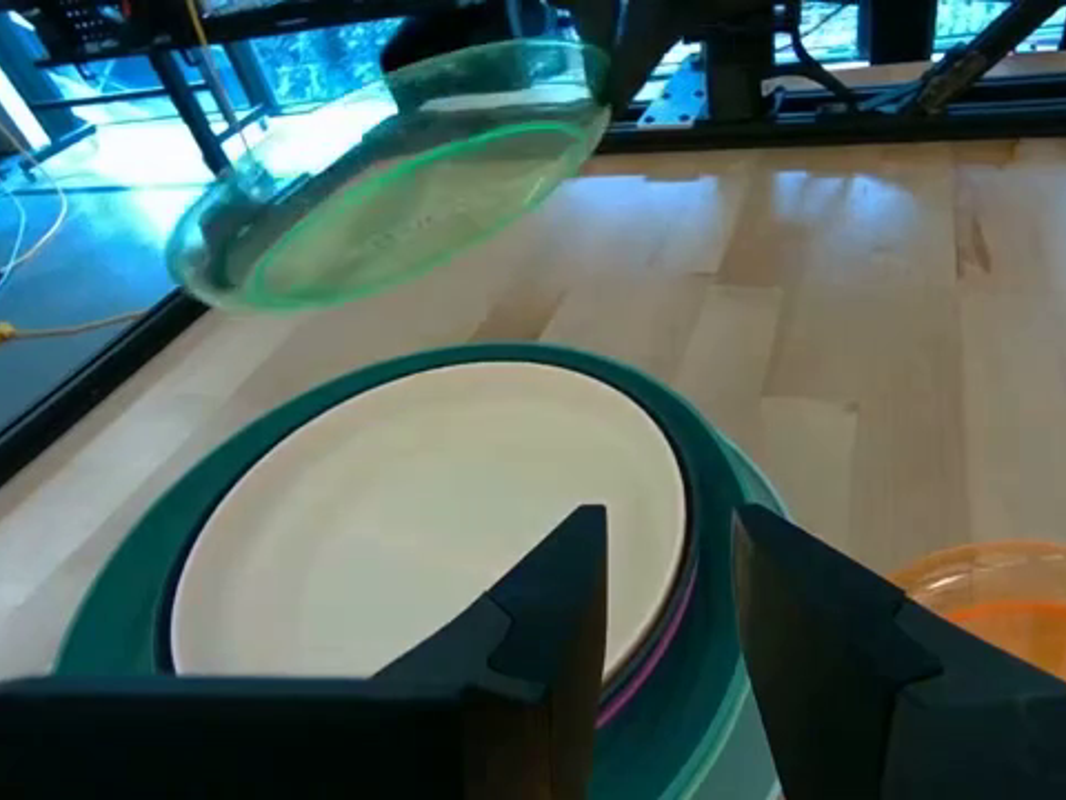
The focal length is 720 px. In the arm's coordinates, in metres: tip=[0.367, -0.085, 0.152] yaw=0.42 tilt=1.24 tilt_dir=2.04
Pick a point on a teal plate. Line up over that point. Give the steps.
Teal plate: pixel (678, 745)
Spot straight below the gripper: below the picture
Offset right in the picture ≈ -0.004 m
Offset up in the picture ≈ 0.020 m
Picture right, in the arm's axes = (cos(yaw), sin(yaw)) = (cos(0.42), sin(0.42)) = (0.913, 0.408)
Picture up, in the arm's axes = (-sin(yaw), cos(yaw)) = (-0.408, 0.913)
Move = offset right · picture right + offset up · picture up = -0.004 · (0.913, 0.408) + 0.020 · (-0.408, 0.913) = (-0.012, 0.017) m
Goal = tip + move = (0.367, -0.085) + (-0.012, 0.017) = (0.355, -0.068) m
Length of the move = √((-0.012)² + 0.017²) = 0.021 m
Lined up before moving (within 0.02 m)? 0.021 ≥ 0.02, so no
